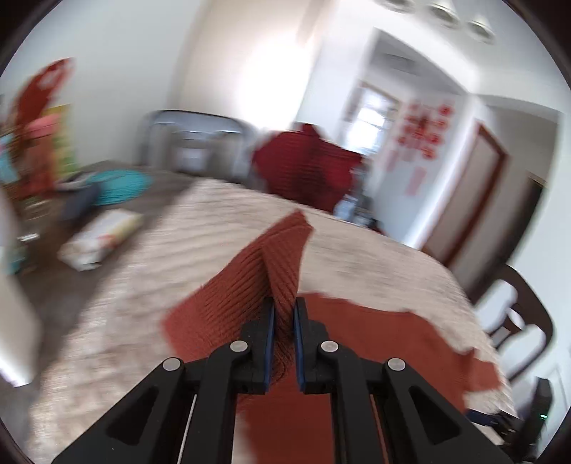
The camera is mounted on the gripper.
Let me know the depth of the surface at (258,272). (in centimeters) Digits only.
12.3
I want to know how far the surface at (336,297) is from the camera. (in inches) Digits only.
12.5
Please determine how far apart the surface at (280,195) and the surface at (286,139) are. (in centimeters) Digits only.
20.2
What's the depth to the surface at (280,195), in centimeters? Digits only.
76.5
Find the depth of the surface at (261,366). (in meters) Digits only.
0.068
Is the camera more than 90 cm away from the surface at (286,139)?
No.
